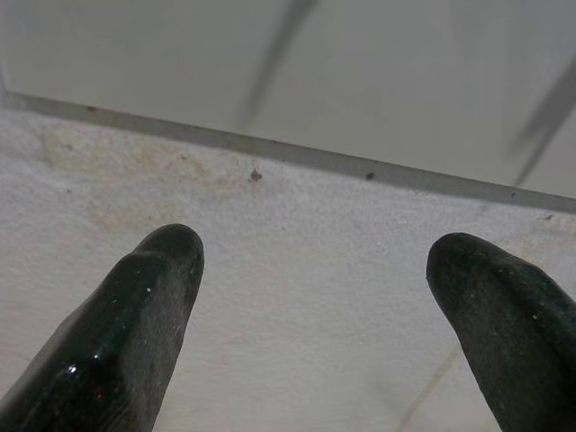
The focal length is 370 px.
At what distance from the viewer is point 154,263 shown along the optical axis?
0.243ft

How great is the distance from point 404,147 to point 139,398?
135mm

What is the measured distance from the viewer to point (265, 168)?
0.502 feet

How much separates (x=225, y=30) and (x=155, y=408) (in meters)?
0.110

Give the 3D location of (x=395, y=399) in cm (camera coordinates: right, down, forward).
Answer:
(8.1, 14.6, 28.7)

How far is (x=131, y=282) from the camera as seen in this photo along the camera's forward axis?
0.067m

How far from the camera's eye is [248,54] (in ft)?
0.409

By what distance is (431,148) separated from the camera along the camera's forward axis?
159mm

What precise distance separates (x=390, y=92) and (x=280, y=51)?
4.5 centimetres

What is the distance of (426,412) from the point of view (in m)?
0.308

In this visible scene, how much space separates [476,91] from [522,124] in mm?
32

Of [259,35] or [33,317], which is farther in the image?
[33,317]

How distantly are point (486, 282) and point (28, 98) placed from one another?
148 millimetres

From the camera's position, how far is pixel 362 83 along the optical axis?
0.137 meters

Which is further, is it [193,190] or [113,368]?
[193,190]

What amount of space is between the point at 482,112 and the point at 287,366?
0.610ft

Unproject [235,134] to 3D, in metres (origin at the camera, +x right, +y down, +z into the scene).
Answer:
(-0.022, -0.031, 0.142)

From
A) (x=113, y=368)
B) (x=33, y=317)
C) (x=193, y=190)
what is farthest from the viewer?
(x=33, y=317)

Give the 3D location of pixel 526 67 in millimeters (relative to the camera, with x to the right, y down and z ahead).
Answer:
(93, -59, 145)

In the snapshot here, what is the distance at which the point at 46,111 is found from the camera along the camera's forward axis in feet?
0.410

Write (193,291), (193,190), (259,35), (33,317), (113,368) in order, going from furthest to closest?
(33,317), (193,190), (259,35), (193,291), (113,368)

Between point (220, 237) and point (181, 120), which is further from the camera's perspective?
point (220, 237)

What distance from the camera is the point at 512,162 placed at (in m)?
0.171
